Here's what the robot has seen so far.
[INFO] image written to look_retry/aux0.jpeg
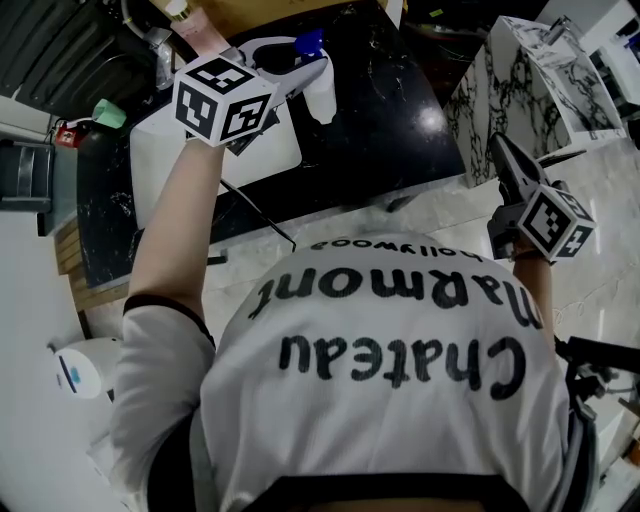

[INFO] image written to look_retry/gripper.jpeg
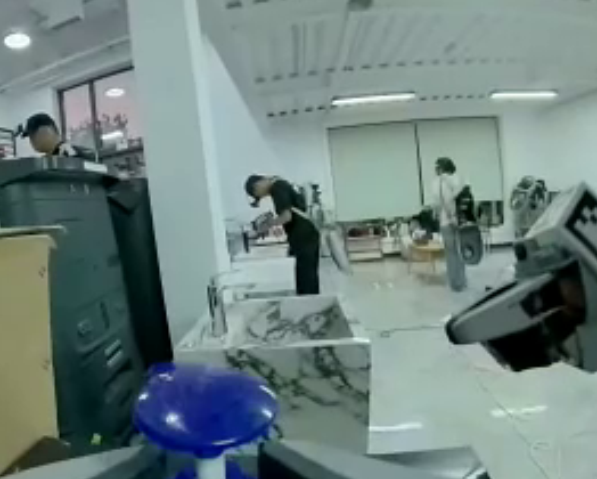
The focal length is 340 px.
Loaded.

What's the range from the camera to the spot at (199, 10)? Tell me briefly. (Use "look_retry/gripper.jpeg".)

236 centimeters or so.

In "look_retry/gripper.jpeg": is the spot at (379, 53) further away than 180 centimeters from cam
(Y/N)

Y

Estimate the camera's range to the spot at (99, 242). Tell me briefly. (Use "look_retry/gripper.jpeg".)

98 centimeters.

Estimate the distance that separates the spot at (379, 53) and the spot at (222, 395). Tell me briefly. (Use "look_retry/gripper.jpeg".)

Estimated: 475 centimeters.

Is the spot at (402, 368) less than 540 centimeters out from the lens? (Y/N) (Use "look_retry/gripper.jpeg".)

Y

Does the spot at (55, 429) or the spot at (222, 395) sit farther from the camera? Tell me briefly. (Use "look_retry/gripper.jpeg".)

The more distant is the spot at (55, 429).

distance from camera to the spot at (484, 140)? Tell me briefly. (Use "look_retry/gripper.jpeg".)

512 centimeters, roughly.

